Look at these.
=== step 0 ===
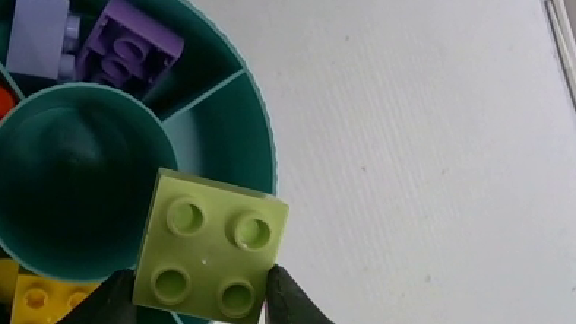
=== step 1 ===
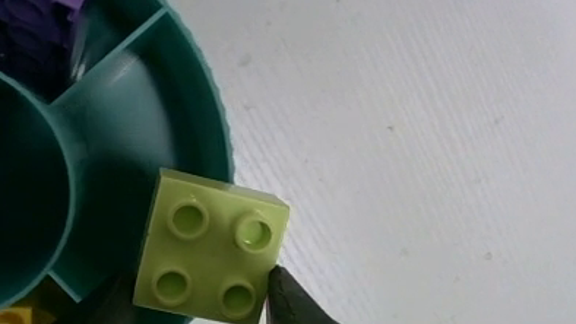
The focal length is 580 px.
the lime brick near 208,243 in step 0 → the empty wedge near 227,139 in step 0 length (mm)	121
